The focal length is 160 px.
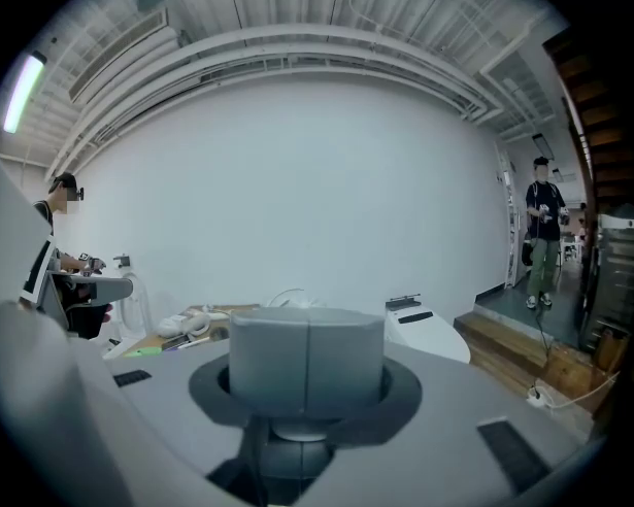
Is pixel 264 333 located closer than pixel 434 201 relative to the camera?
Yes

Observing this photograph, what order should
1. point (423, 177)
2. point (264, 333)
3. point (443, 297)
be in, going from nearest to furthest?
1. point (264, 333)
2. point (423, 177)
3. point (443, 297)

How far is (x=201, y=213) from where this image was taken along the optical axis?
3.063ft

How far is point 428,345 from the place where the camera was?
0.70 meters

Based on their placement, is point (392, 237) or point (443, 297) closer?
point (392, 237)

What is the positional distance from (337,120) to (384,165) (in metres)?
0.51

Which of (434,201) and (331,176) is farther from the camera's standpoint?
(434,201)

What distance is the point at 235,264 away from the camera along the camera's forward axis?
39.00 inches

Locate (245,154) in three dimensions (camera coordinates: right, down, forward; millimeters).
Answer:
(-501, -714, 939)

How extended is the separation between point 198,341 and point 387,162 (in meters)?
1.66

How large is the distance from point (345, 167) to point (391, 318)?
3.673ft

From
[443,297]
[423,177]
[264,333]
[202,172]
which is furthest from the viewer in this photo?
[443,297]

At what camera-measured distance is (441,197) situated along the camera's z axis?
1.14m

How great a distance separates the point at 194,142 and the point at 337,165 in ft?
3.78

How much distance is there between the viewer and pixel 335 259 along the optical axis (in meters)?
1.07

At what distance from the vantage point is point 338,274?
1079 mm

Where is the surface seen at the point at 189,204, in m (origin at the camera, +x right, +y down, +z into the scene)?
(-0.935, -0.364, 0.915)

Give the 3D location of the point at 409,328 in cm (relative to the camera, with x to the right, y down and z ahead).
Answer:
(60.6, 48.3, 87.8)

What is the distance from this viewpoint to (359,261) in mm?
1088

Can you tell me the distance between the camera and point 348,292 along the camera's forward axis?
3.605 feet

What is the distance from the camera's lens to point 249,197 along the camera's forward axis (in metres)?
0.97

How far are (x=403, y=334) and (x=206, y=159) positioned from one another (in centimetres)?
181.2

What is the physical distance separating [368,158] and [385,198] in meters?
0.33
